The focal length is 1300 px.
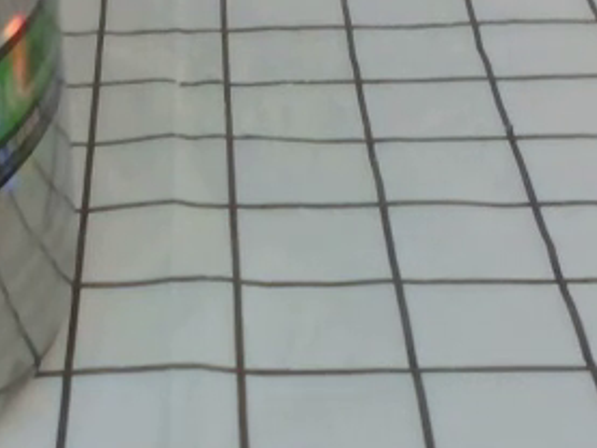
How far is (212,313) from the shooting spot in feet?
1.303

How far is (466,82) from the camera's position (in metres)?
0.517

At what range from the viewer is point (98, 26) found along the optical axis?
541mm

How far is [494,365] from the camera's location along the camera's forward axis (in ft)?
1.267

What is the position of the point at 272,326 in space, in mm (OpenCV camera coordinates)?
(-8, 31, 394)

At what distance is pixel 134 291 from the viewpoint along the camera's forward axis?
403 mm

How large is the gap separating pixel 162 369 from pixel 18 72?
0.107 metres

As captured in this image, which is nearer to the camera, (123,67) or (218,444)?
(218,444)

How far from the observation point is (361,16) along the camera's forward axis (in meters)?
0.556

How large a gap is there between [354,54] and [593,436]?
0.216m

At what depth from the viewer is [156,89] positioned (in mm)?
503

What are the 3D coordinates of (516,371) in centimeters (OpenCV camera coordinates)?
(6.3, 4.3, 38.4)

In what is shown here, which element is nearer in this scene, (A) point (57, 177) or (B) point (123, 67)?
(A) point (57, 177)

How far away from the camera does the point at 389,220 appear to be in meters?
0.442

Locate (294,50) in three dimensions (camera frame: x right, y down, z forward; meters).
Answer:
(-0.002, -0.068, 0.531)

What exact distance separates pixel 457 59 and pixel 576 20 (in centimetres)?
6.0

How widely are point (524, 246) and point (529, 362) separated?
0.186ft

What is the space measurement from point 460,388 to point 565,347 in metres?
0.038

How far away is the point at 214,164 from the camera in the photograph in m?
0.464

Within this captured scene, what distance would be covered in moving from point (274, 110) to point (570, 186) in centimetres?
11.0

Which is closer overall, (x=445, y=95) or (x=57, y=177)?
(x=57, y=177)
